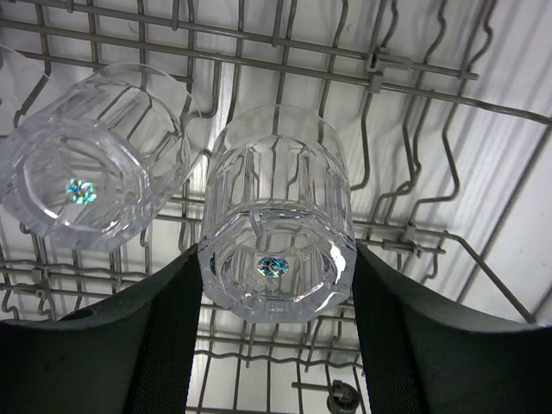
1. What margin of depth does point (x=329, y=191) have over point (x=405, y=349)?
6.5 cm
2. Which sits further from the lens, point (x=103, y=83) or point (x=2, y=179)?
point (x=103, y=83)
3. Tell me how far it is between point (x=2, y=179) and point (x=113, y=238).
5.0 cm
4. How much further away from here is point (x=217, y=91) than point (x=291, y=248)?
7.9 cm
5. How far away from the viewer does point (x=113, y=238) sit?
15.9 cm
